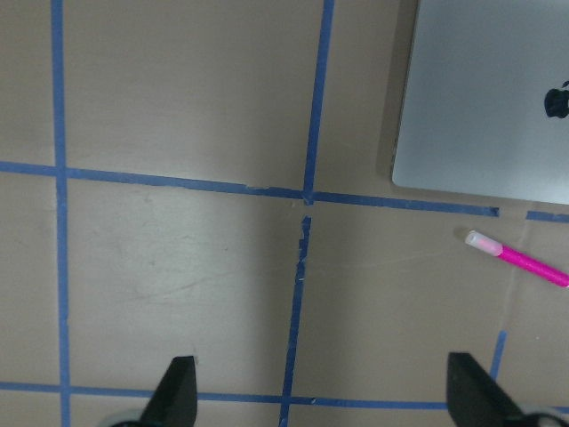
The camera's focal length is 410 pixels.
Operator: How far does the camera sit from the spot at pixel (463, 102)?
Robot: 15.8in
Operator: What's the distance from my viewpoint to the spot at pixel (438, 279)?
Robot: 17.8in
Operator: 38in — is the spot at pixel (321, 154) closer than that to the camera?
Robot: Yes
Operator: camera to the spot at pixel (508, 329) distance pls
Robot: 18.6in
